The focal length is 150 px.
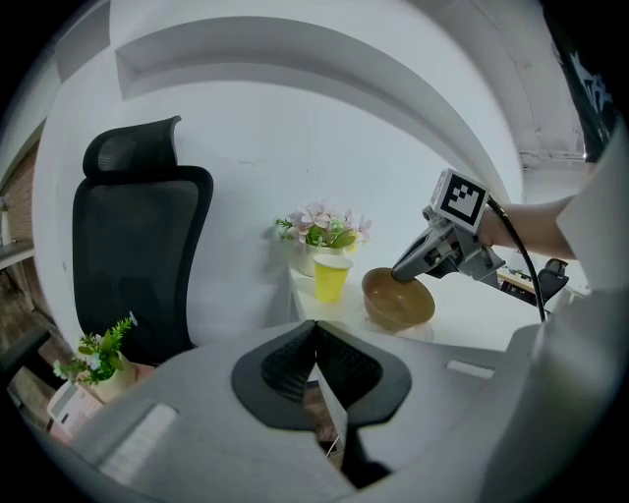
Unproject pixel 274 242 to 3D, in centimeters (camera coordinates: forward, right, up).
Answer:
(43.5, -11.9, 2.3)

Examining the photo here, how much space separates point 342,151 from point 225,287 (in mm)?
576

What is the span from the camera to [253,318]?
0.463m

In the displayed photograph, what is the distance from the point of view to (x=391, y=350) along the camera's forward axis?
0.063m

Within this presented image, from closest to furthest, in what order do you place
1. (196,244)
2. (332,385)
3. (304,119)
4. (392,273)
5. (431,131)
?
(332,385) → (392,273) → (196,244) → (304,119) → (431,131)

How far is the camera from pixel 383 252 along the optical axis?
0.565m

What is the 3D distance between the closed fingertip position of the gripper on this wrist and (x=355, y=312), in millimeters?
154

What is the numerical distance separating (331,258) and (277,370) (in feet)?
0.814

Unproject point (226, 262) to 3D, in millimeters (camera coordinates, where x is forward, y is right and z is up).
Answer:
(406, -263, -39)

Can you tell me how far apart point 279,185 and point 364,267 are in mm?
397

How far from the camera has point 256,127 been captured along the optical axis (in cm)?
34.3

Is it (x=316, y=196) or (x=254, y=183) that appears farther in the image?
(x=316, y=196)

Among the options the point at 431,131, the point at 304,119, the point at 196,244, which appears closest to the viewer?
the point at 196,244

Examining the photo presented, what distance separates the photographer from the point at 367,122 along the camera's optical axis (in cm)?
42.5

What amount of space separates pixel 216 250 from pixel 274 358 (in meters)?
0.425

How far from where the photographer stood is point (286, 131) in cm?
37.0

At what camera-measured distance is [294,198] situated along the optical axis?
42.5cm

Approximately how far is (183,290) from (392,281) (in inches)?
17.10

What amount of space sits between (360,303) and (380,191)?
1.392ft

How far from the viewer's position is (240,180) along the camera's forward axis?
14.58 inches

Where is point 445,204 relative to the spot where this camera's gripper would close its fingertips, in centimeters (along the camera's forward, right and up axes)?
(3.6, 15.7, 11.0)

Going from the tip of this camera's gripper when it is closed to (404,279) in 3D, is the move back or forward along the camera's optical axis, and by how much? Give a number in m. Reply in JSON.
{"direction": "forward", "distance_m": 0.106}

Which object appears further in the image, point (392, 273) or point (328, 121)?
point (328, 121)

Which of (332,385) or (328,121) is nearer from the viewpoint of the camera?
(332,385)

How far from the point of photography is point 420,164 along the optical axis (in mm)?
528

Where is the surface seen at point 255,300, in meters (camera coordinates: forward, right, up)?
(0.453, -0.194, -0.165)

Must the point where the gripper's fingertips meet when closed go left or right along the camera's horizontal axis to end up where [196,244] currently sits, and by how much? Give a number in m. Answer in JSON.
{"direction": "left", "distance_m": 0.280}
